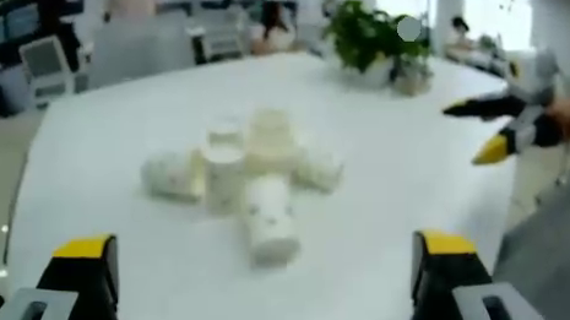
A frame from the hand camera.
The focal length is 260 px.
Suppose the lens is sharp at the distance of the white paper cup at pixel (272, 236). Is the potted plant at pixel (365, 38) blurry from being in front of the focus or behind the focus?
Behind the focus.
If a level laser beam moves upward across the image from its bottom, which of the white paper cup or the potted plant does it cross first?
The white paper cup.
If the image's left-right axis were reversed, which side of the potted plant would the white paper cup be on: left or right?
Right.
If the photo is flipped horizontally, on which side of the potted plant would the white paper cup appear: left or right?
Right.
